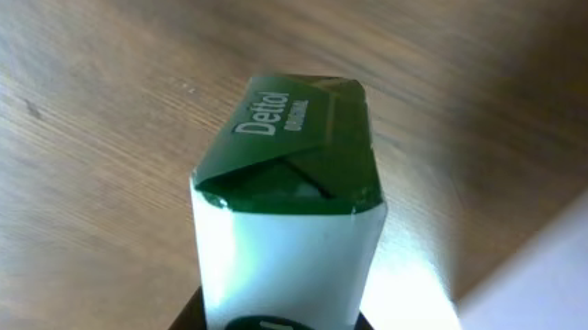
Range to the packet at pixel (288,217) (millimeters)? About 56 millimeters.
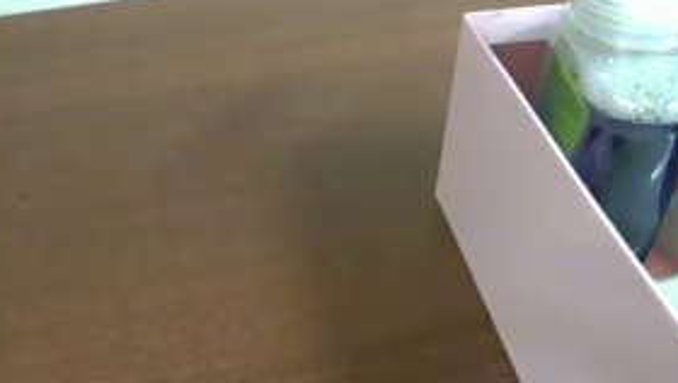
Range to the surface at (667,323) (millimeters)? About 207 millimeters.
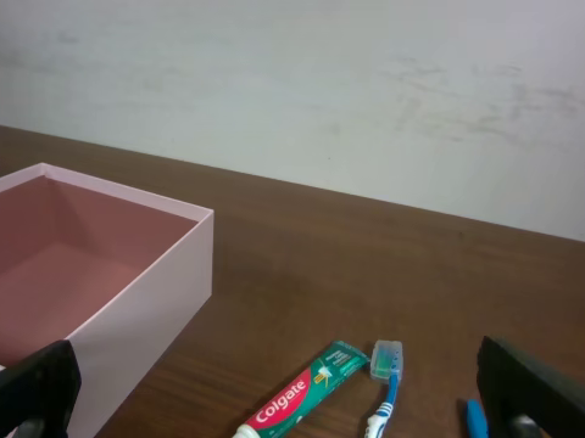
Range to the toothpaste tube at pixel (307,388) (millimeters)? About 281 millimeters.
